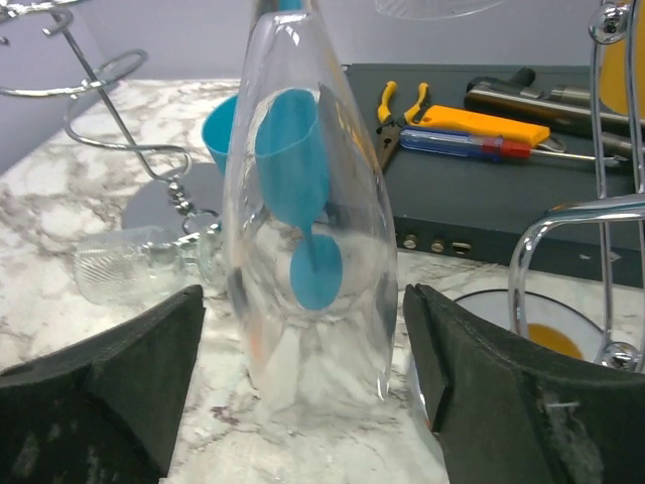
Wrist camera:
Question: Check which of the spot at pixel (x=100, y=219) and the spot at pixel (x=195, y=269) is farther from the camera.
Answer: spot at pixel (x=100, y=219)

Question: i need the depth for the spot at pixel (x=512, y=292)
Use cm. Leave out the unit.
Answer: 23.8

Question: Which is the more faraway one, the spot at pixel (x=177, y=121) or the spot at pixel (x=133, y=190)?
Answer: spot at pixel (x=177, y=121)

Question: How far is the spot at pixel (x=90, y=443) from me, looking through this camera (cm)? Leave out the unit.
Answer: 7.5

Question: What distance separates the spot at pixel (x=56, y=382) from the camera (cm)? Leave out the unit.
Answer: 6.8

Question: Can you estimate how far the spot at pixel (x=512, y=292) is from the spot at pixel (x=100, y=219) (cm)? Leave out the unit.
Answer: 46.0

